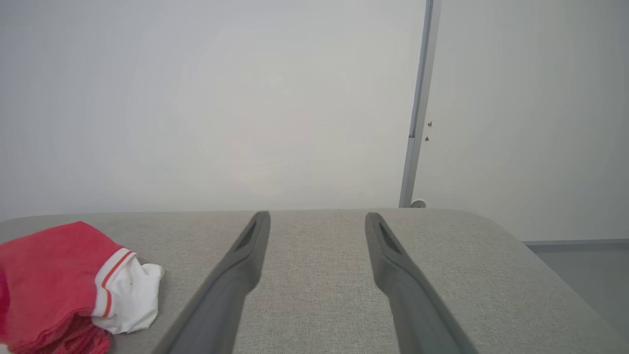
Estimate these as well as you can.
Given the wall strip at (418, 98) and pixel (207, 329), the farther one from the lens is the wall strip at (418, 98).
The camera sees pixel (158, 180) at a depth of 60 centimetres.
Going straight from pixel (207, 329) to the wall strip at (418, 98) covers 60 centimetres.
